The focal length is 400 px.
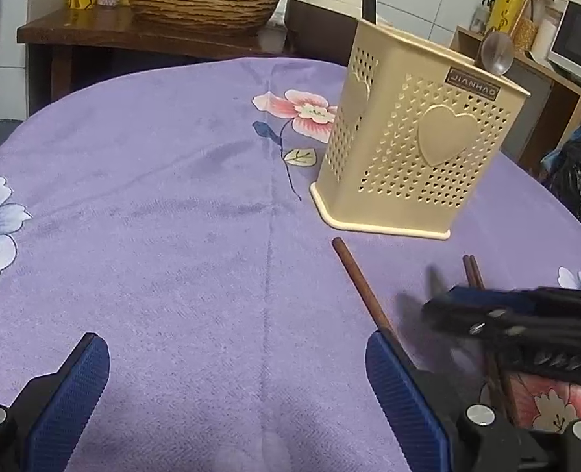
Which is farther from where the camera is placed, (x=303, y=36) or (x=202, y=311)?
(x=303, y=36)

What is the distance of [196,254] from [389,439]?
15.8cm

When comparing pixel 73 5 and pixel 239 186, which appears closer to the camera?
pixel 239 186

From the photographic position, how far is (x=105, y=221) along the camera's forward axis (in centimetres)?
24.2

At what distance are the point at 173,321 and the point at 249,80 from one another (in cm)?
42.9

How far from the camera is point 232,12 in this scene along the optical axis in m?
0.76

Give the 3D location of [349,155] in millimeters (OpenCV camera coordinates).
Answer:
(44, -58, 286)

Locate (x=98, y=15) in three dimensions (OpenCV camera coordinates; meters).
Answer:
(-0.453, -0.542, 0.782)

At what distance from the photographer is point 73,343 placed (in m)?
0.17

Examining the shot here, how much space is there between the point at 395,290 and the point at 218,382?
147mm

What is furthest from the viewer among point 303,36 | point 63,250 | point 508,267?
point 303,36

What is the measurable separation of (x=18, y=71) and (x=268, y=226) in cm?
85.1

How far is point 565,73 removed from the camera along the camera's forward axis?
89.9 centimetres

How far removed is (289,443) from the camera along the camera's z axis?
169 millimetres

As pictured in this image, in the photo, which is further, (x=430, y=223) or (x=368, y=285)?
(x=430, y=223)

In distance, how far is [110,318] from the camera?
0.621 feet

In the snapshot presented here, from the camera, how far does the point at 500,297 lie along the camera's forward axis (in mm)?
228

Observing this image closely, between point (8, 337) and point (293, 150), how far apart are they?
12.29 inches

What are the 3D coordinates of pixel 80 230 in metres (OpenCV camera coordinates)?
(-0.133, -0.003, 0.229)

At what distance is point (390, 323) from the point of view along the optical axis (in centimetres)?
24.9

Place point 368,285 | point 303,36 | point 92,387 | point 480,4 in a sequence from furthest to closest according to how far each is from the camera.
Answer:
point 480,4 > point 303,36 > point 368,285 > point 92,387

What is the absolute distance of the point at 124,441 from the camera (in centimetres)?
14.4

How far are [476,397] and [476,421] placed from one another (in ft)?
0.58
